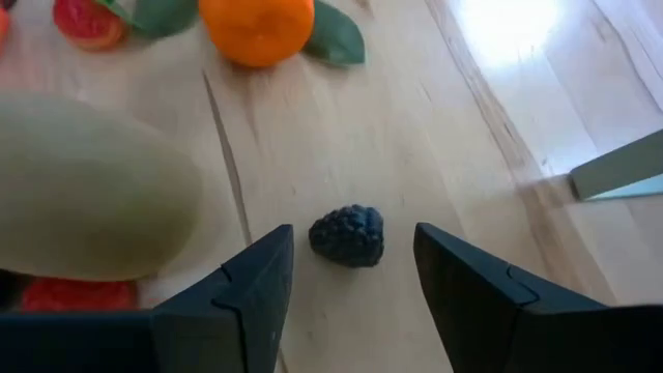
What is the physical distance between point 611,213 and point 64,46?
254 mm

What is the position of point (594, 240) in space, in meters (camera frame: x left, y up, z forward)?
(-0.122, -0.025, 0.153)

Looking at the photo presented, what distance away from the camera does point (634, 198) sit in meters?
0.16

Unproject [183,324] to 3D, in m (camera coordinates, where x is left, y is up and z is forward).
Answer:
(0.018, -0.018, 0.043)

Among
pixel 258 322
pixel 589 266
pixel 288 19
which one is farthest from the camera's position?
pixel 589 266

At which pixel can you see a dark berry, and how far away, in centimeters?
(347, 235), 11.8 centimeters

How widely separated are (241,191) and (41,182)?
6.2 cm

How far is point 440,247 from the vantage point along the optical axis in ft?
0.28

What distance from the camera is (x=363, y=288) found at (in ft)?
0.42

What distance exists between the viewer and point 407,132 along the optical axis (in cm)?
15.3

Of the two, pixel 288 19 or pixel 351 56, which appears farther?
pixel 351 56

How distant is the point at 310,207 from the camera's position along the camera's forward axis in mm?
135

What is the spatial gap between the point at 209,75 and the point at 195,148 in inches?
1.36

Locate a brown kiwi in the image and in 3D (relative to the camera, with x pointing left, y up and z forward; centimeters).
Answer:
(89, 187), at (6.1, 0.0, 8.6)

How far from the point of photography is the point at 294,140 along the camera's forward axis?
142 millimetres

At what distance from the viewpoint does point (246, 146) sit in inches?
5.44

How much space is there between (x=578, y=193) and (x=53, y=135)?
7.92 inches

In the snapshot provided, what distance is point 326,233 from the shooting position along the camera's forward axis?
121mm

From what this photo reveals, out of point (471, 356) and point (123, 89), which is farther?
point (123, 89)
